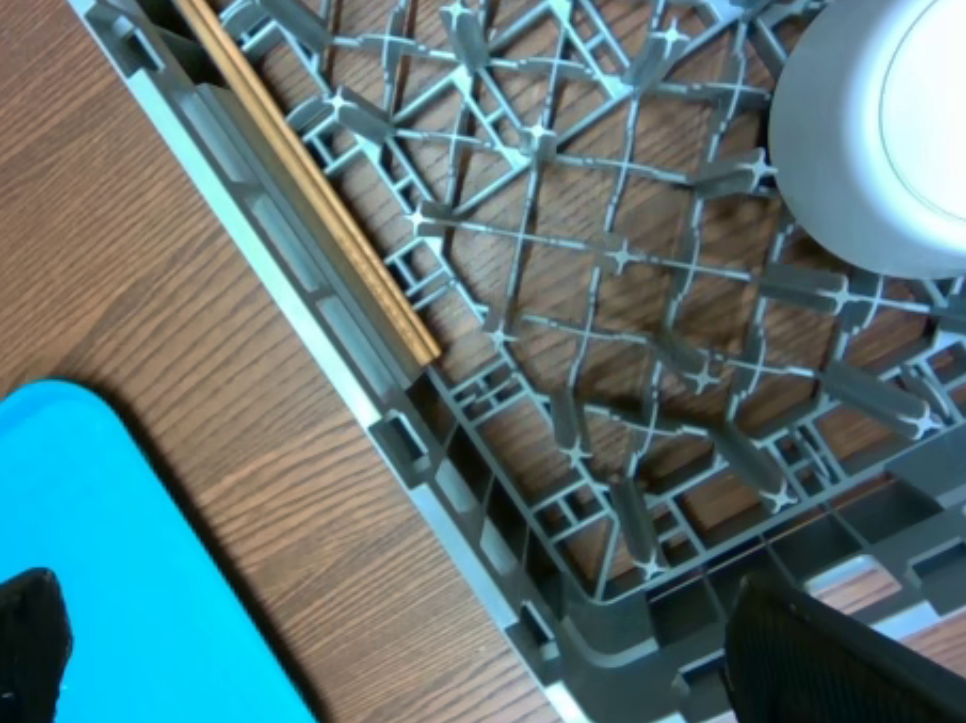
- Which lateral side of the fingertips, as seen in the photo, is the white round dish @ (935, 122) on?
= right
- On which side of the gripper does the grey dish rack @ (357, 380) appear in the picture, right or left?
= left
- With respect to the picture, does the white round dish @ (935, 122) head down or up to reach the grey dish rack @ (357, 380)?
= down
